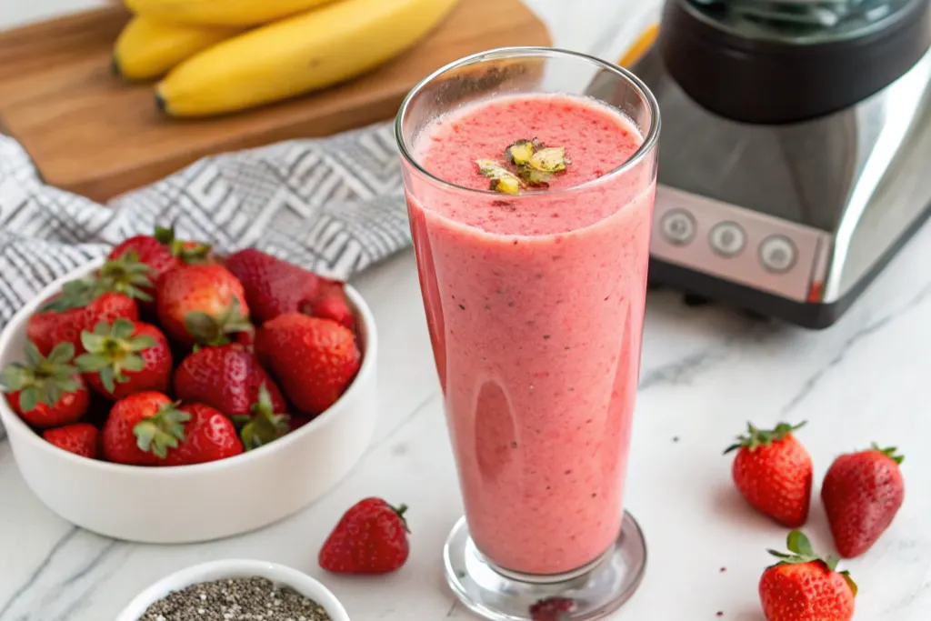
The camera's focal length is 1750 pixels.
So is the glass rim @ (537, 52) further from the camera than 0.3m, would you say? Yes.
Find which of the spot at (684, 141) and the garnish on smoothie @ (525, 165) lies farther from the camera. spot at (684, 141)
